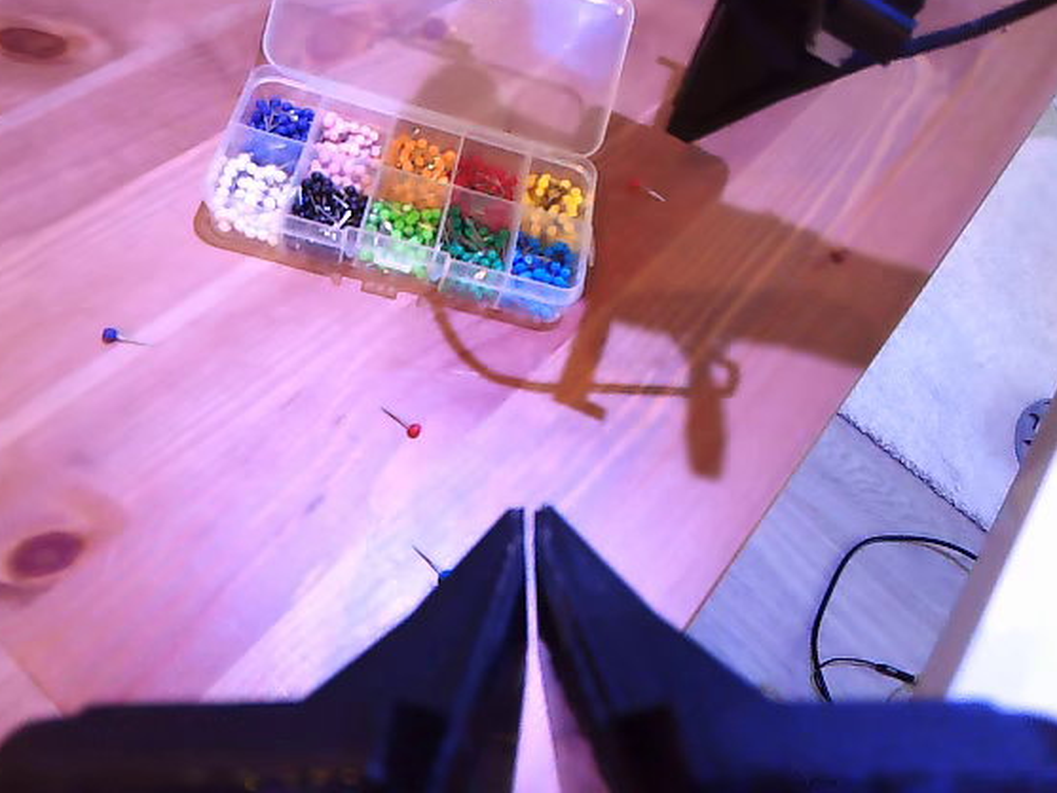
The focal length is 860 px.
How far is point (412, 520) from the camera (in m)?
0.25
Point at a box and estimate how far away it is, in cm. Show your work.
Position in the image: (443, 67)
Edge pixels: (265, 66), (591, 163)
Size in the image = √((591 − 265)² + (163 − 66)²) = 340 px
Physical size ≈ 12.4 cm
Depth = focal length × physical size ÷ size in the image = 860 × 12.4 ÷ 340 = 31.4 cm
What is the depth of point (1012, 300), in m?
1.55
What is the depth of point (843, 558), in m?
1.19
